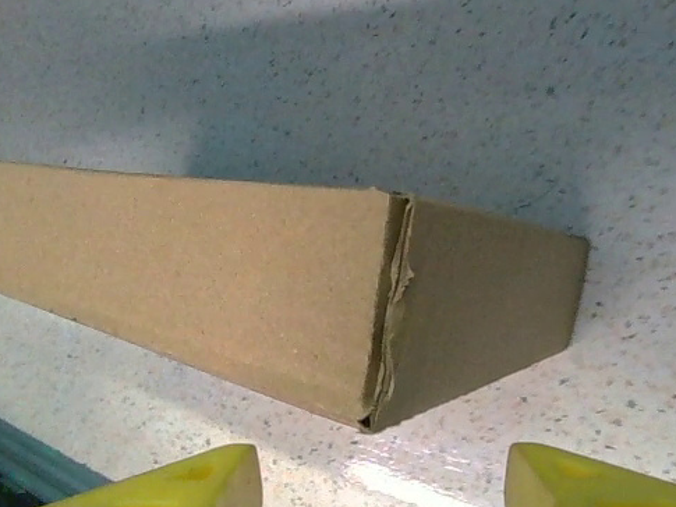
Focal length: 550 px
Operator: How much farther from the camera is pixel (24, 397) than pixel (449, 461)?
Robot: 26.6 centimetres
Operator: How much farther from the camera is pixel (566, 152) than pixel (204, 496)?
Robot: 17.1 centimetres
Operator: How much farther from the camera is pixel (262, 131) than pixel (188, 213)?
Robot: 21.4 centimetres
